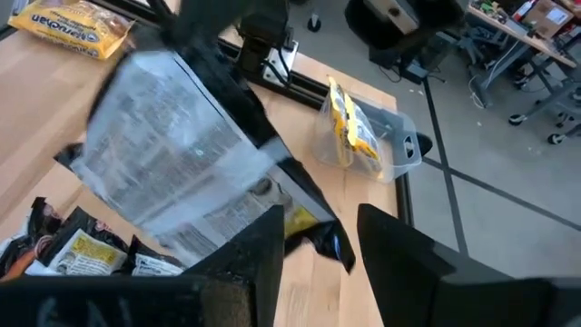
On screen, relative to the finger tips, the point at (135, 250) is lower.
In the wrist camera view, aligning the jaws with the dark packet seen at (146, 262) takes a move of 14.6 cm to the left and 12.4 cm down.
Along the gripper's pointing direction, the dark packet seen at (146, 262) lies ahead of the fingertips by 12.5 cm.
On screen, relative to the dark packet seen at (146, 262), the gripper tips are higher.
